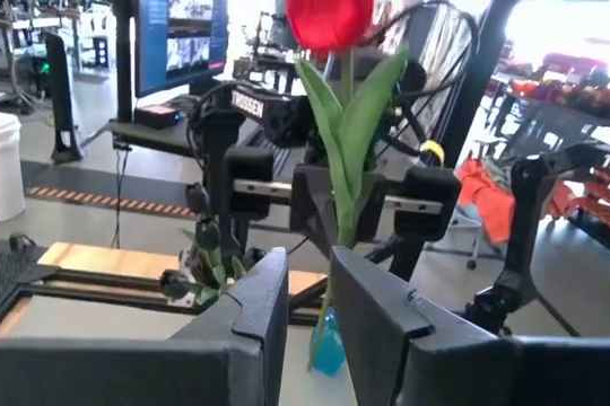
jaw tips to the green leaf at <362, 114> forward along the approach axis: 69mm
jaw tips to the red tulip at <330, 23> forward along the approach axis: 72mm
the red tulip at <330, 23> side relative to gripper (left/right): right
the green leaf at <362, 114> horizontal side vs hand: right
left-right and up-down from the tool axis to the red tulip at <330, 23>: right 12mm and up 75mm
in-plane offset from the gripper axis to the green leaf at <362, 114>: right 27mm and up 39mm
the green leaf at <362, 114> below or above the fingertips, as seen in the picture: above
